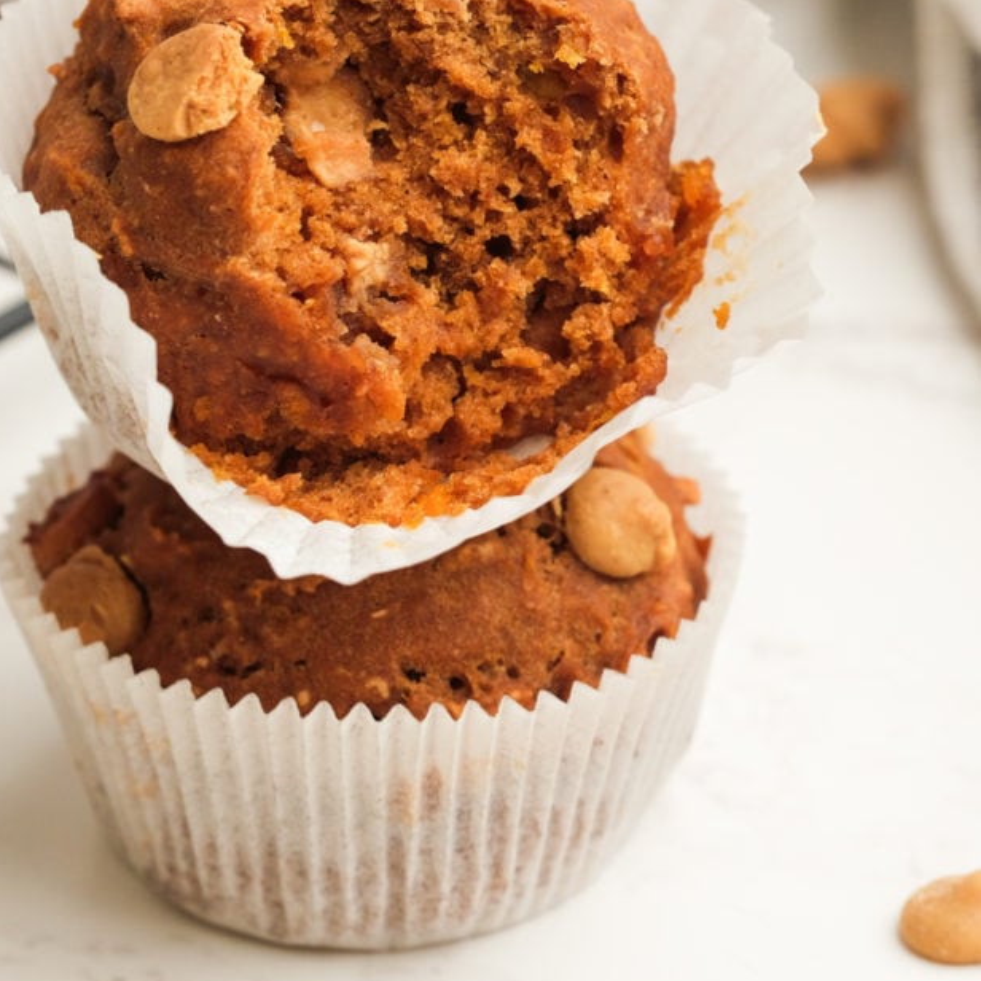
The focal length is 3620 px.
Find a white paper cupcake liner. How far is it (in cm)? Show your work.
Position in the image: (699, 338)
Edge pixels: (24, 284), (800, 183)
Size in the image = sqrt((800 - 24)^2 + (284 - 183)^2) = 783 px
Real size: about 7.4 cm
Distance from the camera = focal length * real size / size in the image = 3620 * 7.4 / 783 = 34.2 cm
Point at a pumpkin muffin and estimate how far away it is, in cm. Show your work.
Position in the image: (371, 699)
Edge pixels: (50, 695), (698, 699)
Size in the image = sqrt((698 - 50)^2 + (699 - 695)^2) = 648 px
Real size: about 6.2 cm
Distance from the camera = focal length * real size / size in the image = 3620 * 6.2 / 648 = 34.6 cm
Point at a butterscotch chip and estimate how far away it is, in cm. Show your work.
Position in the image: (191, 83)
Edge pixels: (134, 125), (242, 48)
Size in the image = sqrt((242 - 134)^2 + (125 - 48)^2) = 133 px
Real size: about 1.2 cm
Distance from the camera = focal length * real size / size in the image = 3620 * 1.2 / 133 = 32.7 cm
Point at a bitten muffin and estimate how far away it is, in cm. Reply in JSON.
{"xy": [375, 188], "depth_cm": 33.3}
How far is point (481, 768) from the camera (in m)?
0.341
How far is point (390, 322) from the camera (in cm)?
33.2
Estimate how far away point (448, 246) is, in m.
0.337
